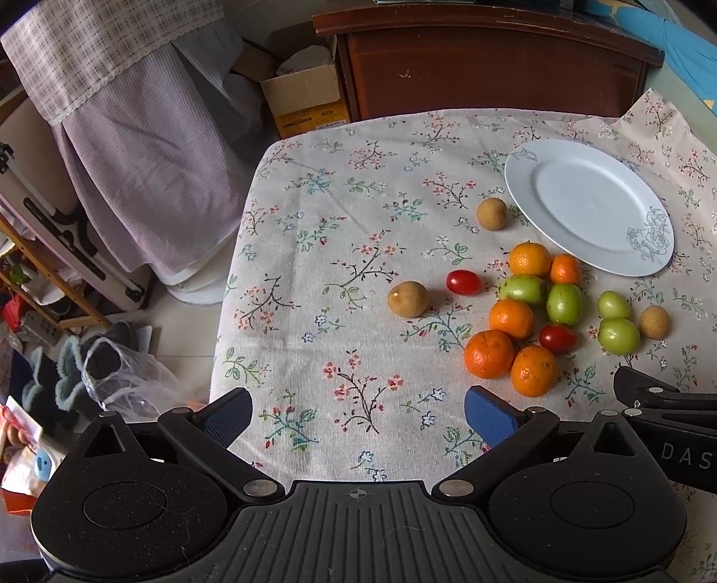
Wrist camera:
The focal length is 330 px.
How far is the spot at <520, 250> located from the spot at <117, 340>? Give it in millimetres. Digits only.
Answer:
782
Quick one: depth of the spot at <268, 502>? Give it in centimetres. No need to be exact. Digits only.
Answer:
6
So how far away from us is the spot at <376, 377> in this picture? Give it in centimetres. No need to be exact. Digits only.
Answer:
22
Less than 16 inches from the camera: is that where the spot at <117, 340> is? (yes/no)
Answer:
No.
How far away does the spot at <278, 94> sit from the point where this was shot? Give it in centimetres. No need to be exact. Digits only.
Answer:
45
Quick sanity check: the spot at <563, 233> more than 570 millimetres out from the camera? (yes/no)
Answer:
No.
